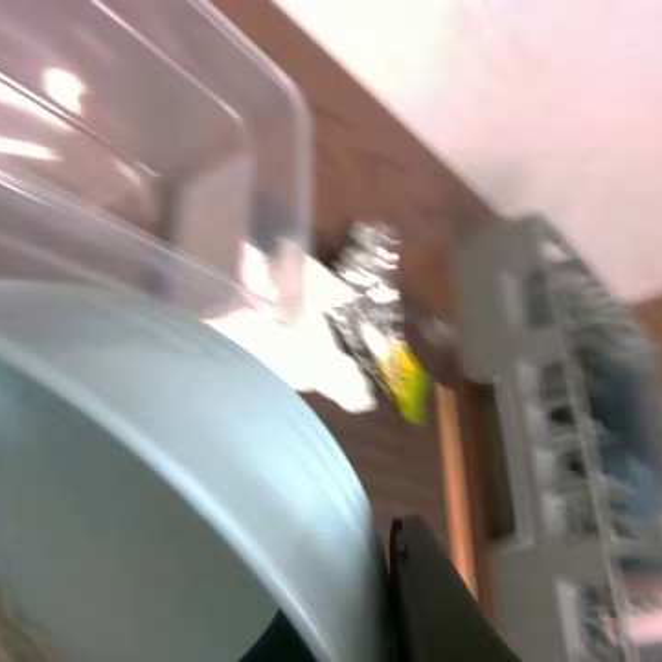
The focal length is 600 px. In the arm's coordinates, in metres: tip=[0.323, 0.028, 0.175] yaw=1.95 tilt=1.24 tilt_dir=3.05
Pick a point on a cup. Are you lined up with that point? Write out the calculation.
Cup: at (63, 480)
Going straight down, the gripper lands at: (238, 563)
Offset right in the image ≈ -0.025 m
Offset up in the image ≈ 0.013 m
Image right, in the arm's axes = (cos(yaw), sin(yaw)) = (cos(1.95), sin(1.95)) = (-0.370, 0.929)
Image up, in the arm's axes = (-sin(yaw), cos(yaw)) = (-0.929, -0.370)
Move = offset right × image right + offset up × image up = -0.025 × (-0.370, 0.929) + 0.013 × (-0.929, -0.370) = (-0.003, -0.028) m
New position = tip + move = (0.323, 0.028) + (-0.003, -0.028) = (0.320, 0.000) m
Length of the move = √((-0.003)² + (-0.028)²) = 0.028 m
Lined up (within 0.02 m)? 0.028 ≥ 0.02, so no
